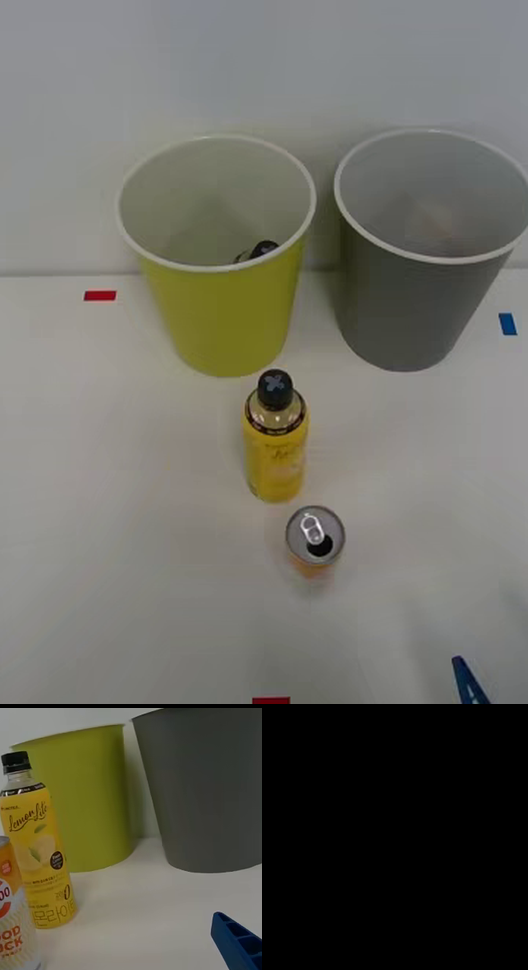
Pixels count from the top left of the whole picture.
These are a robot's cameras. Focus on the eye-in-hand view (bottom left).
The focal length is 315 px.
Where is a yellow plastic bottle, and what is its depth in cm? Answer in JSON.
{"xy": [35, 845], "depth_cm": 34.5}
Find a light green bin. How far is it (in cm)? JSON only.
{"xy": [85, 797], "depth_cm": 49.2}
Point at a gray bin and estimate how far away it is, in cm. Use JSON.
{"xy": [213, 785], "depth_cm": 39.5}
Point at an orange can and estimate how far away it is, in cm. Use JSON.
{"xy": [0, 917], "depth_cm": 25.4}
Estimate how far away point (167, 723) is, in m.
0.385
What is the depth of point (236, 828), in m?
0.410
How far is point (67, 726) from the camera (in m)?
0.646
